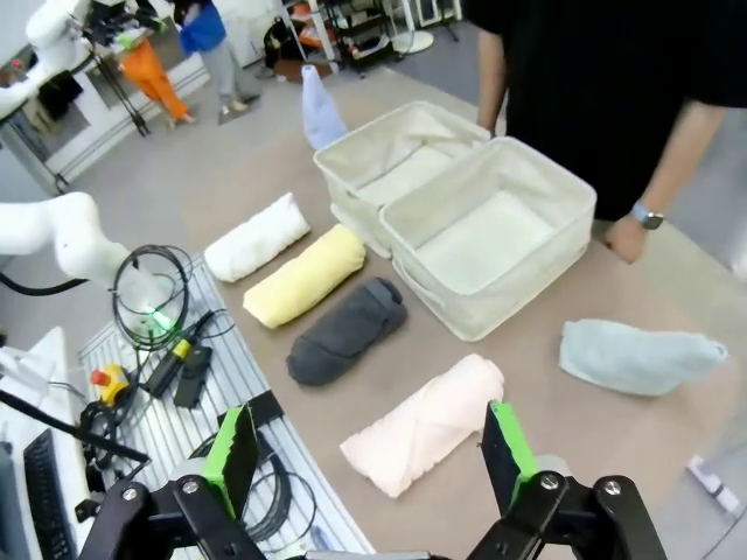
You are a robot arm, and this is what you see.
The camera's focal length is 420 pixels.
What's the biggest dimension of the pale pink roll at column 403, row 443?
A: 22.1cm
B: 12.5cm
=> A
Can you tell how far the pale pink roll at column 403, row 443 is from the camera?
A: 49.9cm
B: 14.0cm
C: 94.1cm
D: 26.4cm
=> A
